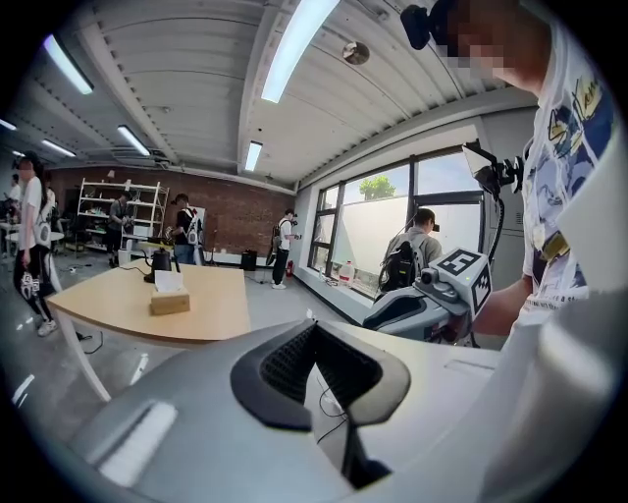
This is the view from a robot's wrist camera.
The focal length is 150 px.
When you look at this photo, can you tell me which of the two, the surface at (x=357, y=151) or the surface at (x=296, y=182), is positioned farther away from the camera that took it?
The surface at (x=296, y=182) is deeper.
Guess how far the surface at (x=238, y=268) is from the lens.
That's 4.00 m.
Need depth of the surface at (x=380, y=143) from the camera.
Somewhere near 1.79 m.
